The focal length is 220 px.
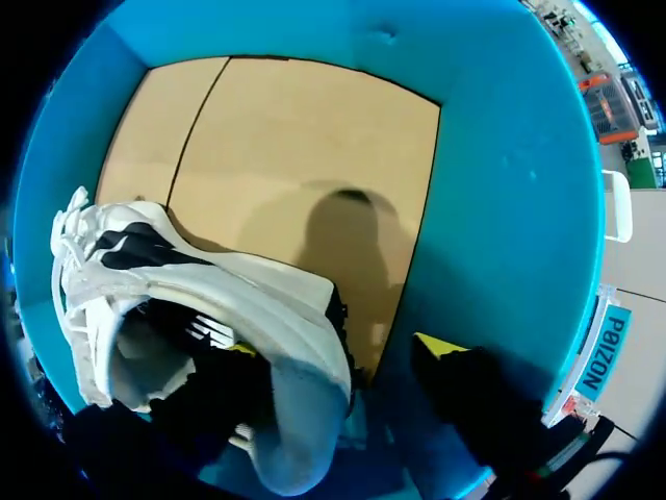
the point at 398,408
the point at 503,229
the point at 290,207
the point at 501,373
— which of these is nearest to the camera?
the point at 501,373

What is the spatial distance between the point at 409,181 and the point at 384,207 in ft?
0.100

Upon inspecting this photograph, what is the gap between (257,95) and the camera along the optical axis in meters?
0.135

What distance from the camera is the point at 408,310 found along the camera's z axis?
152 mm

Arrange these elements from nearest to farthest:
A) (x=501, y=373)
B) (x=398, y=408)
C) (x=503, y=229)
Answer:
(x=501, y=373) < (x=503, y=229) < (x=398, y=408)

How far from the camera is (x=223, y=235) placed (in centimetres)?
14.7

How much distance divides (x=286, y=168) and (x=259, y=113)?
0.188 feet

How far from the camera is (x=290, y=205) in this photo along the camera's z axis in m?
0.151

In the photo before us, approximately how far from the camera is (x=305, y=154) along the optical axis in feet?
0.486

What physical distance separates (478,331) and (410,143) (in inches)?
5.79

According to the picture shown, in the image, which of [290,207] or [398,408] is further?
[290,207]

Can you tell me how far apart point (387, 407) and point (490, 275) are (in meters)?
0.118

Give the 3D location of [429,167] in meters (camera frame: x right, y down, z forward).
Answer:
(0.067, -0.073, 0.162)

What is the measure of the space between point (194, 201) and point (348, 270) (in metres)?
0.136

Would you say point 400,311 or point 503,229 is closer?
point 503,229

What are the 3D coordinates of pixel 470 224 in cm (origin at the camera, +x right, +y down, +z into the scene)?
(6.7, -1.7, 10.6)

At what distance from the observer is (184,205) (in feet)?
0.455

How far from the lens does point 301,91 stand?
0.140m

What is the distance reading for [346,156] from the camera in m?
0.152

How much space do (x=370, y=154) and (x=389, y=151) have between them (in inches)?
0.62

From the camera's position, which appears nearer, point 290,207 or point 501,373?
point 501,373

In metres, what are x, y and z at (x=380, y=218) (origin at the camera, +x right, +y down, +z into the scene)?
(0.024, -0.028, 0.160)

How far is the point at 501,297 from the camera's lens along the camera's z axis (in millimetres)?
74
